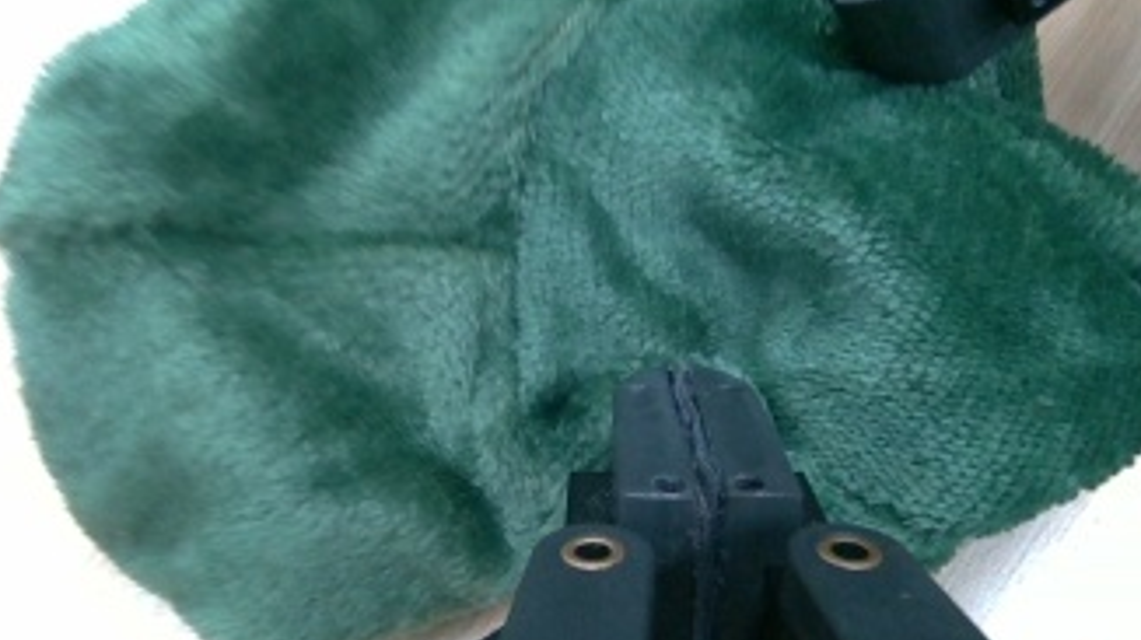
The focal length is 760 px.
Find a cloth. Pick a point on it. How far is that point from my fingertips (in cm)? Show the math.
Where the fingertips would meet: pixel (663, 438), depth ≈ 11.4 cm
Cloth: pixel (393, 197), depth ≈ 11.4 cm
Forward = object depth - fingertip depth = 11.4 - 11.4 = 0.0 cm
Right of the fingertips ≈ -4.0 cm
Down from the fingertips ≈ -3.6 cm
Straight-line distance = √(forward² + right² + down²) = √(0.0² + (-4.0)² + (-3.6)²) = 5.4 cm
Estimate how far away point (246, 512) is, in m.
0.10
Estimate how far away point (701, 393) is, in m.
0.09
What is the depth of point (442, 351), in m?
0.12
